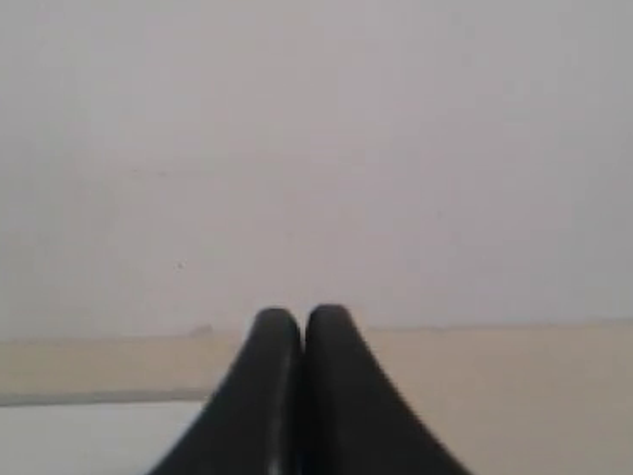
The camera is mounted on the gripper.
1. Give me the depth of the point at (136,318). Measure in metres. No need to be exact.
Maybe 0.75 metres.
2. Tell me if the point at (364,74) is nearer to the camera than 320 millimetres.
no
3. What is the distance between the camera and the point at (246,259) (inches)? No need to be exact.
That's 28 inches.
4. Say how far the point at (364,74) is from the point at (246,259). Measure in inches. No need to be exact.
Roughly 7 inches in a straight line.
